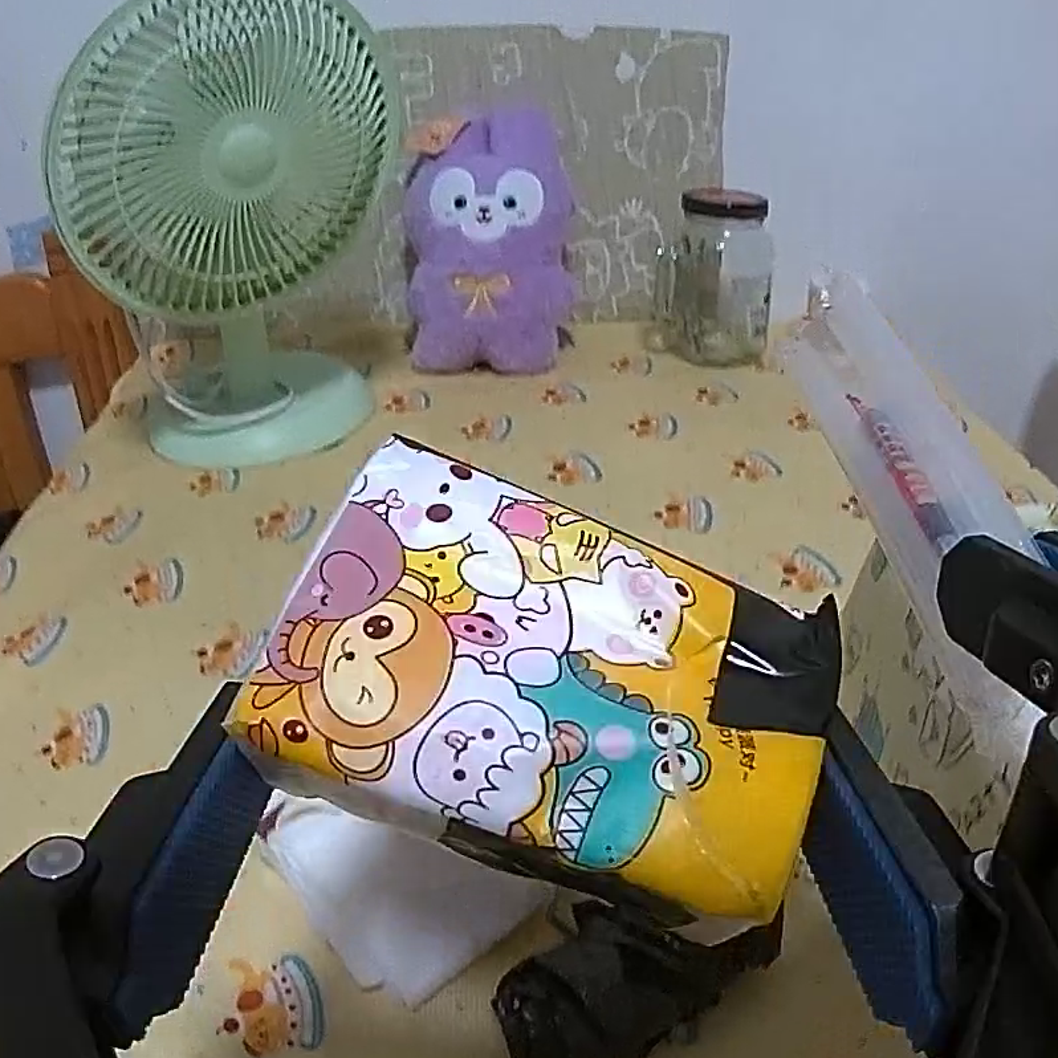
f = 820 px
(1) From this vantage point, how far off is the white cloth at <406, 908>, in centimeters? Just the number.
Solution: 22.5
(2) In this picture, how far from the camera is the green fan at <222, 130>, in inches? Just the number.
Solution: 15.4
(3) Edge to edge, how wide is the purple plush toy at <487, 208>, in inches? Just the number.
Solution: 4.9
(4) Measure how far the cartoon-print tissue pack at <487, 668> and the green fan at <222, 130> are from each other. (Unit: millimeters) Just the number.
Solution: 395
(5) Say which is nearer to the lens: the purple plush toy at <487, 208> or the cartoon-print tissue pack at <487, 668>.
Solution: cartoon-print tissue pack
